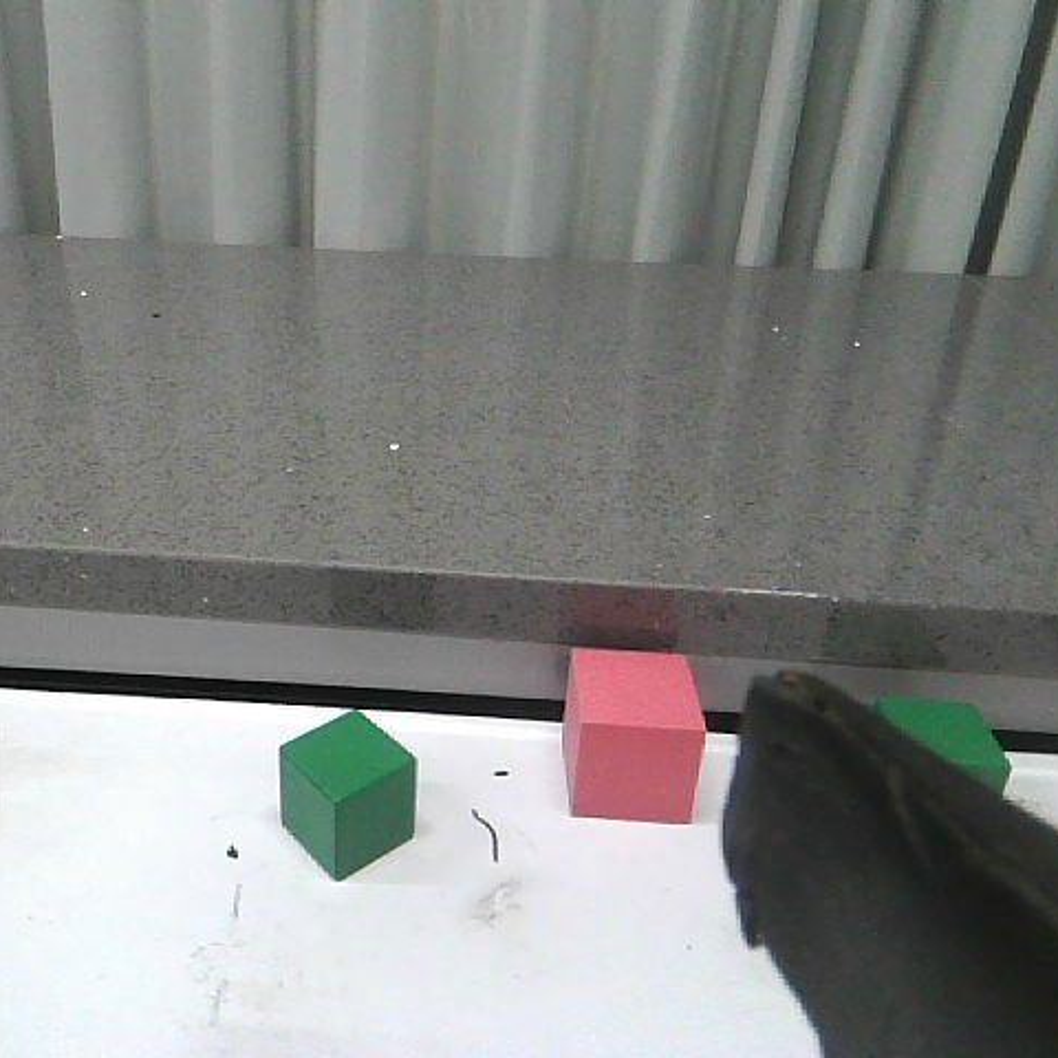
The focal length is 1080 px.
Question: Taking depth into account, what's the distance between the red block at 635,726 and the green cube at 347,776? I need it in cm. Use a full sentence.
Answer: Taking depth into account, the red block at 635,726 and the green cube at 347,776 are 14.0 centimeters apart.

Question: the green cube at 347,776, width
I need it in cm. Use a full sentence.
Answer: The real width of the green cube at 347,776 is roughly 7.2 centimeters.

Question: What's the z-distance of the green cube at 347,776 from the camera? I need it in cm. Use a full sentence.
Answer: Relative to the camera, the green cube at 347,776 sits at a depth of 50.1 centimeters.

